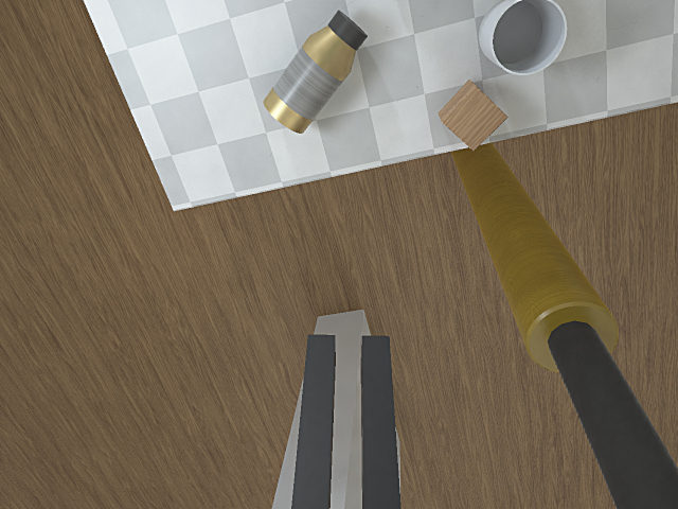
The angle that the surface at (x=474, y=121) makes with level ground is 0°.
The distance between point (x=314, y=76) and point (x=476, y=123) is 13.4 centimeters.
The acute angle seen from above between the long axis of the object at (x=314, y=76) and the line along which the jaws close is 51°.
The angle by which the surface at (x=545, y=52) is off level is 89°.
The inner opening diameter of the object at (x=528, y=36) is 4.8 centimeters.
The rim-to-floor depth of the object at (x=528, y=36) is 5.5 centimeters.
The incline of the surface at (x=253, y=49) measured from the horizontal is 0°.
